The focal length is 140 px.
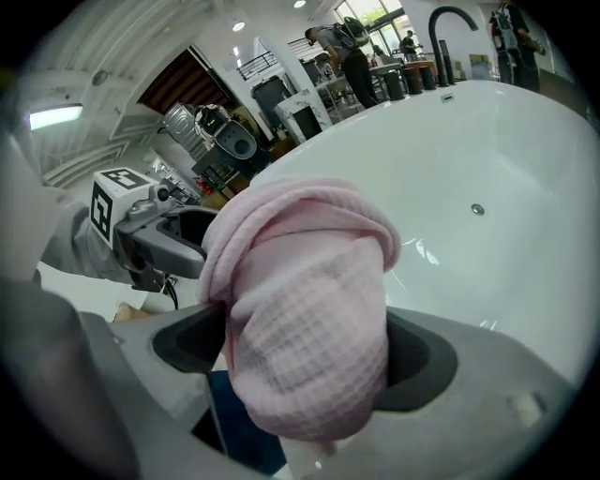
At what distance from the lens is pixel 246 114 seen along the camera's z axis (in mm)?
1784

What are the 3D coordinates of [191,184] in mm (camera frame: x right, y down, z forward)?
(-3084, -1551, 3473)

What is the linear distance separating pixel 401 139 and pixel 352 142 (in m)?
0.150

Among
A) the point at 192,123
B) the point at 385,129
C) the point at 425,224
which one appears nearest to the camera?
the point at 385,129

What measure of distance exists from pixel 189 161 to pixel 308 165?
493.1 cm

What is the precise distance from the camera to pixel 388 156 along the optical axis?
310mm

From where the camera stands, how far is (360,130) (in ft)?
0.918

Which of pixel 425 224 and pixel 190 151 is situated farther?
pixel 190 151

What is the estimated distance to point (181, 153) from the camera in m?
3.136

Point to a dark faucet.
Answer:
[431, 32]

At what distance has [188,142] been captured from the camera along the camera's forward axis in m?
1.823

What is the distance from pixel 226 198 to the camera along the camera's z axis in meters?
2.028

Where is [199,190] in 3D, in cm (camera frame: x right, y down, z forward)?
(-284.5, -134.9, 356.1)

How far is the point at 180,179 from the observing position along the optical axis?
123.19 inches

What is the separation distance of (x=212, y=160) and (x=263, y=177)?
189.0 centimetres

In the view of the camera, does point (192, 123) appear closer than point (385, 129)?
No

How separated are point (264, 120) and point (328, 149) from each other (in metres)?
2.752

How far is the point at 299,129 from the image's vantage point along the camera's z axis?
5.401 ft
